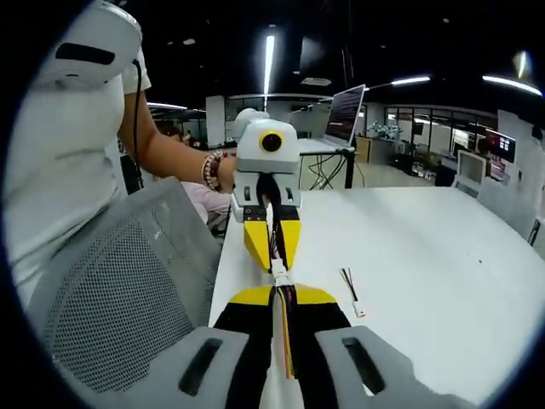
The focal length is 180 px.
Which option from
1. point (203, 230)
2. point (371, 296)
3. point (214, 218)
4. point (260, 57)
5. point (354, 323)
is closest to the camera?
point (354, 323)

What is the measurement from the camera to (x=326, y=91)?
512.6 cm

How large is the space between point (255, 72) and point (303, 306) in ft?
17.595

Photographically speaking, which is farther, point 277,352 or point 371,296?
point 371,296

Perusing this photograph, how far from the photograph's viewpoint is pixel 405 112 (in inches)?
159.76

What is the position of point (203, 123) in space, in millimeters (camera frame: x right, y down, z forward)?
(-2682, -2957, 5427)

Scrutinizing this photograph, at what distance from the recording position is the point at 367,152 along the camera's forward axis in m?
4.357

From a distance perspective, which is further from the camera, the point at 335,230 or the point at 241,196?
the point at 335,230

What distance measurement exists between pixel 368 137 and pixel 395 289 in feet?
17.116

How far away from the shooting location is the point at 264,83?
4.585m

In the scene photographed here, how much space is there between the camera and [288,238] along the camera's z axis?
0.160 m

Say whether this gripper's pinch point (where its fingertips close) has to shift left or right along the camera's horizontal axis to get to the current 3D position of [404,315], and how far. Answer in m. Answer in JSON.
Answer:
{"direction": "right", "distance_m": 0.172}

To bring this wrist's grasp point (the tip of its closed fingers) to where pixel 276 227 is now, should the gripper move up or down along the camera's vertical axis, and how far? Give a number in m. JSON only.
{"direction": "up", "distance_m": 0.036}

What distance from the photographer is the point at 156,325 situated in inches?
5.43

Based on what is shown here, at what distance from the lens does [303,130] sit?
18.128 ft

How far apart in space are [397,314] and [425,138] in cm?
560.4

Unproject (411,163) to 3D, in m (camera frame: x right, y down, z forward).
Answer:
(3.629, -1.203, 3.839)

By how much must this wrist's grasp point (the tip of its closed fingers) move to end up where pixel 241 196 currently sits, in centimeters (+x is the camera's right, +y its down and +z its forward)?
(-5.2, -6.7, 6.3)

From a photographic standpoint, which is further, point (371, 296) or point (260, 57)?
point (260, 57)

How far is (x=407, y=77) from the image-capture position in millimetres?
2773

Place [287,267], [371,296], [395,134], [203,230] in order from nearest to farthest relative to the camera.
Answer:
[287,267] < [371,296] < [203,230] < [395,134]

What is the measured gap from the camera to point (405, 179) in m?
3.324

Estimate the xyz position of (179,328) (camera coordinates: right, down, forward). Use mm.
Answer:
(-128, 155, 164)

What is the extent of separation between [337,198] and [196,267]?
1.506 feet

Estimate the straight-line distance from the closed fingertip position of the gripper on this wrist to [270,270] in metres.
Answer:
0.023

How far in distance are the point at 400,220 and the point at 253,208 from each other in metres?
0.441

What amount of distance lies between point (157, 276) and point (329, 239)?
32.2cm
